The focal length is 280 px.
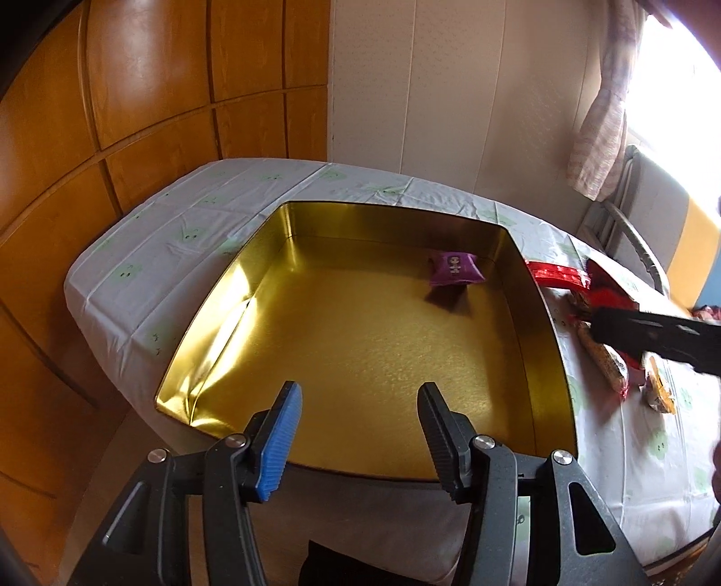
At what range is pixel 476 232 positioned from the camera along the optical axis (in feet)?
0.975

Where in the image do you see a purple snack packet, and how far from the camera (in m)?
[454, 269], 0.265 m

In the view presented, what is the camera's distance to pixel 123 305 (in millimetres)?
253

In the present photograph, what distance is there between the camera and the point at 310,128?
1089mm

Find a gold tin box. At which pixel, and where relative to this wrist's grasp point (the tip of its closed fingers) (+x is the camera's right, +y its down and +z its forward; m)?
(216, 316), offset (-0.121, -0.034, 0.086)

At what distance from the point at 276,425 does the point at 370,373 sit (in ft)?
0.443

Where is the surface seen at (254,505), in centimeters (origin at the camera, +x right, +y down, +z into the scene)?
(-7.6, 14.0, 15.8)

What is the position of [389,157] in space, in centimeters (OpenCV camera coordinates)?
(16.0, -80.3, 124.7)

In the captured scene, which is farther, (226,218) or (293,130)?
(293,130)

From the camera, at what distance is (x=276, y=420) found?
9.1 cm

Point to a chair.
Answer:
[631, 235]

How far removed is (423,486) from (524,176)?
4.554 ft

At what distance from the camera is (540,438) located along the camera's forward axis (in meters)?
0.160

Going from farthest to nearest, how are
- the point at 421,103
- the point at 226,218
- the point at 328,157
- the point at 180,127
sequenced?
the point at 328,157, the point at 421,103, the point at 180,127, the point at 226,218

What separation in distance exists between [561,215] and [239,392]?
4.961 feet

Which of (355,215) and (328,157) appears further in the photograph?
(328,157)

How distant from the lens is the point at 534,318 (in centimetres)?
20.9

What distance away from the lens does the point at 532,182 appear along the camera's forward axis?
40.33 inches

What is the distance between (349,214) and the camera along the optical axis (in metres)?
0.313

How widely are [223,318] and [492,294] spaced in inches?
10.86
